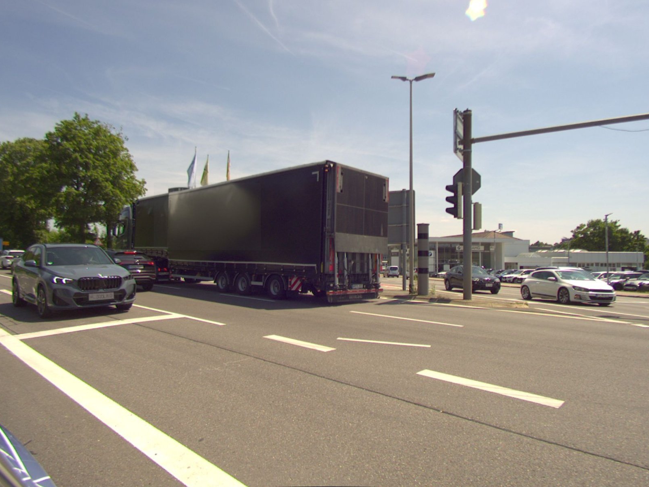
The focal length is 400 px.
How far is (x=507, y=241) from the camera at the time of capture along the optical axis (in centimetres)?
7104

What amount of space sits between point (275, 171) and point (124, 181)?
44290 mm

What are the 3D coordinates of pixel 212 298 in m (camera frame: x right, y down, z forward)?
(-3.61, 1.71, 13.16)

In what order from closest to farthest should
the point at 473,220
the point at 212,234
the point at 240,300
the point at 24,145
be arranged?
the point at 240,300, the point at 473,220, the point at 212,234, the point at 24,145

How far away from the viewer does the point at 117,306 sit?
9.72m

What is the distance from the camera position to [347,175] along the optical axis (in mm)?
10923

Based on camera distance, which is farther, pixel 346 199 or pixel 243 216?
pixel 243 216

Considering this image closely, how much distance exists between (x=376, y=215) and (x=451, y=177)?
3883 mm

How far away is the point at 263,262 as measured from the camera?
513 inches

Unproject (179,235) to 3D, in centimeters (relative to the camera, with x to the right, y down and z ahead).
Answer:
(-618, -32, 1734)

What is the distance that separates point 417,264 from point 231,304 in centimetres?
663

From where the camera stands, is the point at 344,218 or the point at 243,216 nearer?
the point at 344,218

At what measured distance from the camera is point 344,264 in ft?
35.3

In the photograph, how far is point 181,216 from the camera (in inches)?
677

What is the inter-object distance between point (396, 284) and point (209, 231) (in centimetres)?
744

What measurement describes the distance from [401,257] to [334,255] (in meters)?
2.82

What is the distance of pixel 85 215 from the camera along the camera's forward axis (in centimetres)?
4521

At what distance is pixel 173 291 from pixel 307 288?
6538 millimetres

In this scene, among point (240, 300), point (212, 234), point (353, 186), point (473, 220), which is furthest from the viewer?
point (212, 234)

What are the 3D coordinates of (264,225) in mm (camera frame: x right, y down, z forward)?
(-1956, -570, 13204)

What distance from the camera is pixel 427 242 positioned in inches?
562

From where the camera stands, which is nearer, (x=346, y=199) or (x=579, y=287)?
(x=346, y=199)

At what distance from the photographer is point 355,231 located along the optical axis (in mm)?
10650
